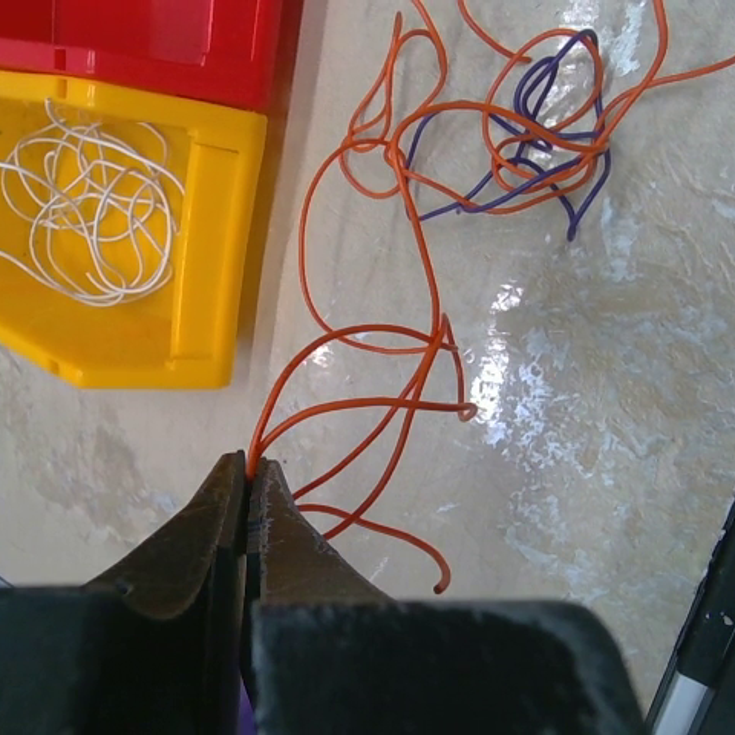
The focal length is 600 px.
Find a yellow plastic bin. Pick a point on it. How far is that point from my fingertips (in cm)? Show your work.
Where the fingertips would meet: pixel (250, 471), depth ~ 14.8 cm
Yellow plastic bin: pixel (193, 305), depth ~ 25.3 cm
Ahead = object depth - fingertip depth = 25.3 - 14.8 = 10.5 cm
Right of the fingertips ~ -3.0 cm
Down from the fingertips ~ -5.3 cm
Total distance = sqrt(ahead**2 + right**2 + down**2) = sqrt(10.5**2 + (-3.0)**2 + (-5.3)**2) = 12.1 cm
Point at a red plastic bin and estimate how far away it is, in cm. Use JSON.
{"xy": [190, 46], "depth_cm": 27.7}
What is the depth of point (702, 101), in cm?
17.8
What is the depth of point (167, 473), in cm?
35.2
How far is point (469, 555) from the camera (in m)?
0.254
